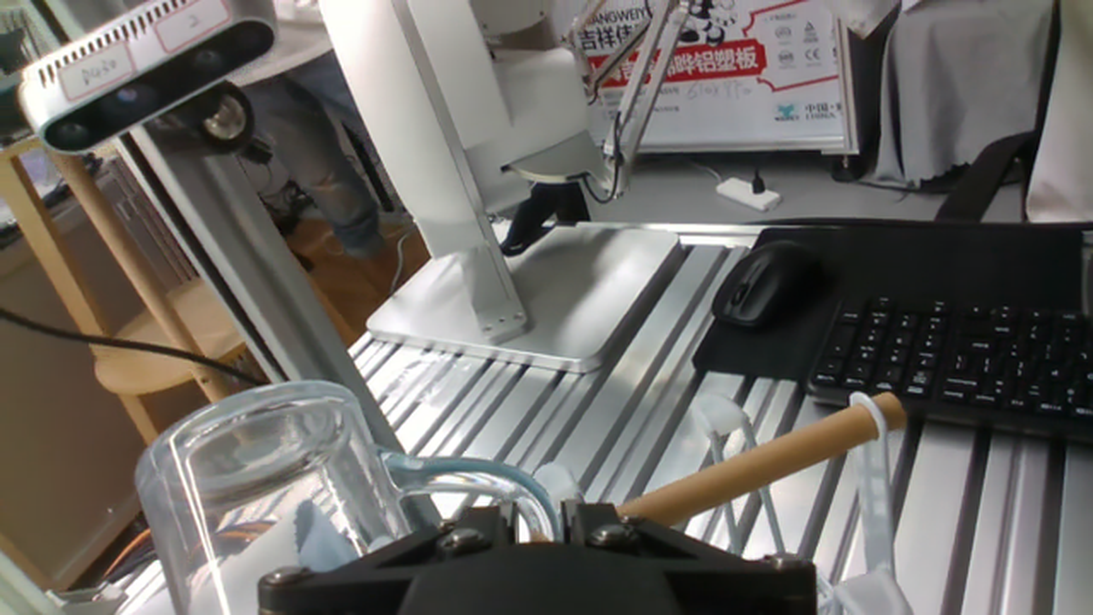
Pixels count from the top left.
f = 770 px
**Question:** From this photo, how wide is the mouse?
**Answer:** The mouse measures 58 mm across.

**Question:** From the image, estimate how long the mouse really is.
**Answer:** The actual length of the mouse is close to 100 mm.

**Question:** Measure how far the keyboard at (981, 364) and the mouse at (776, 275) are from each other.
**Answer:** The vector from the keyboard at (981, 364) to the mouse at (776, 275) has a length of 168 mm.

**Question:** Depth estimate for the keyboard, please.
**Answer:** The keyboard is at a depth of 508 mm.

